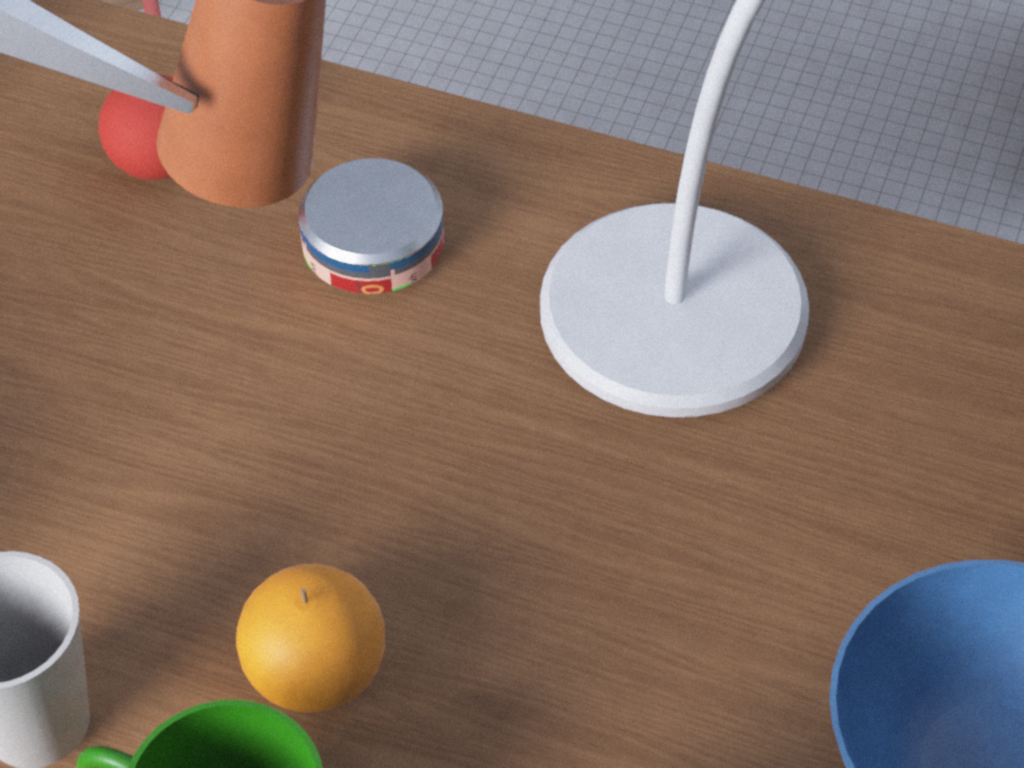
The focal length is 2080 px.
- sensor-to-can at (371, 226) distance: 1.211 m
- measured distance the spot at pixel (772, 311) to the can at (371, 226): 0.238 m
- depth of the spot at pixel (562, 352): 1.178 m
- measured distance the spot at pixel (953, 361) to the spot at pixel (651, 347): 0.175 m
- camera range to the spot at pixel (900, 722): 1.039 m
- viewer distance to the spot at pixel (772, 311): 1.191 m
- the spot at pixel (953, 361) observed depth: 1.190 m
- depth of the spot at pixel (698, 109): 1.069 m
